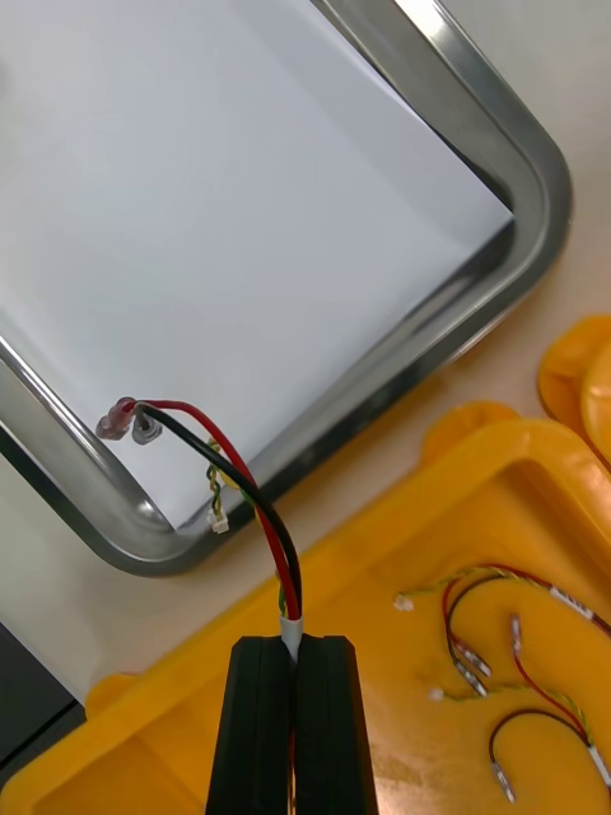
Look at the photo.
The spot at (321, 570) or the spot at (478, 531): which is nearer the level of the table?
spot at (478, 531)
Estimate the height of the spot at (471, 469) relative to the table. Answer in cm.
7
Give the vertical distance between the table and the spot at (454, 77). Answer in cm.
3
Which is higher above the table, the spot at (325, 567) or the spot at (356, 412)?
spot at (325, 567)
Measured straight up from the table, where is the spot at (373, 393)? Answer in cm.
3
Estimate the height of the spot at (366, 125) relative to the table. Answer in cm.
0
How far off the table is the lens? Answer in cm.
24
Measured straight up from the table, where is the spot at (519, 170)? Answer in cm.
3
